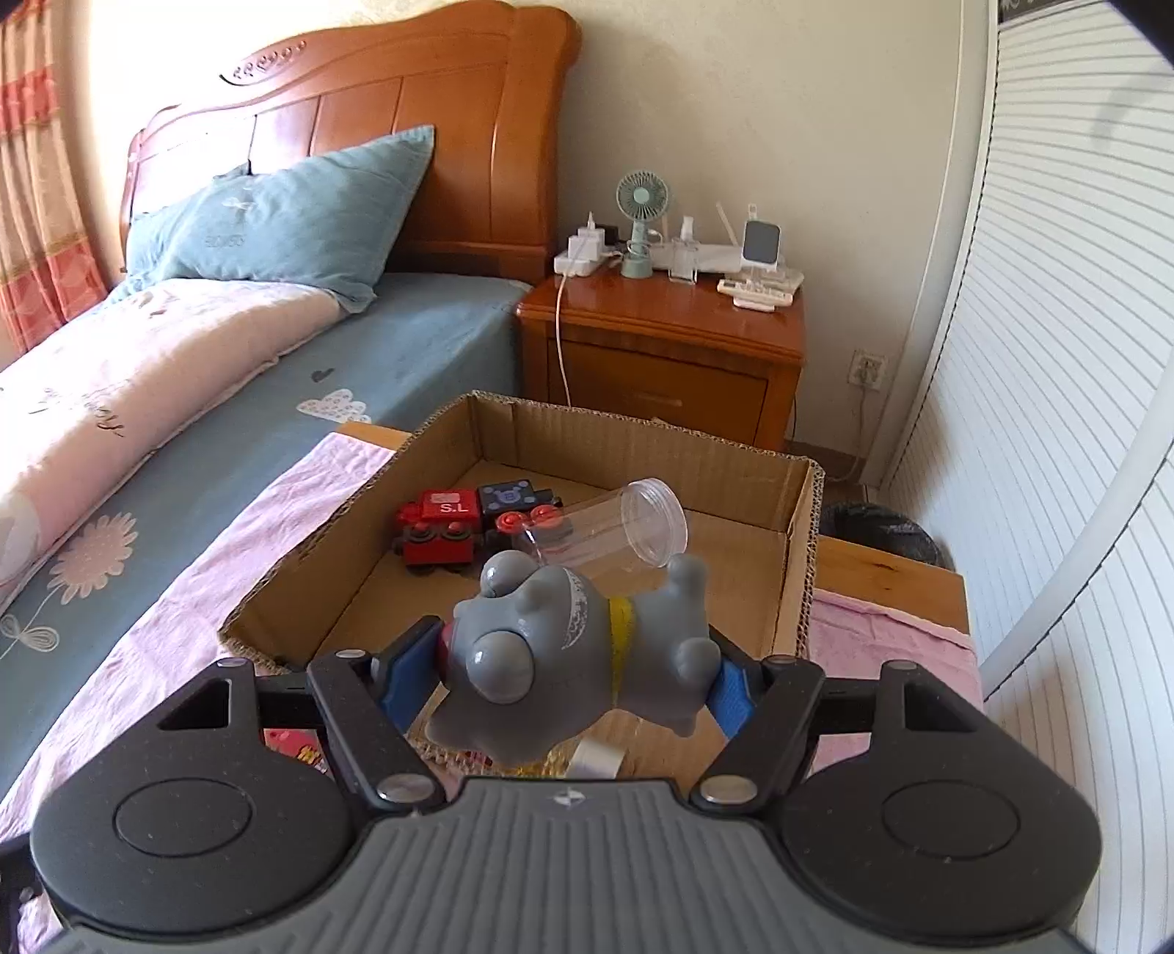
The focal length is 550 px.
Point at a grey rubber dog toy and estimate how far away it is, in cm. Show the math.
Position in the image: (544, 654)
Edges: (448, 656), (720, 663)
Size in the image = √((720 − 448)² + (663 − 656)²) = 272 px
True size ≈ 5.5 cm
Depth = focal length × true size / size in the image = 550 × 5.5 / 272 = 11.1 cm
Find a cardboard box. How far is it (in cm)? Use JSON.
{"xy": [340, 591], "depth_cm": 30.1}
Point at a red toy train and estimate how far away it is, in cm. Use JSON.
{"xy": [442, 528], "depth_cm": 32.0}
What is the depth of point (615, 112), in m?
0.92
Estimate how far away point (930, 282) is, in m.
0.89
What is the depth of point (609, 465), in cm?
37.9
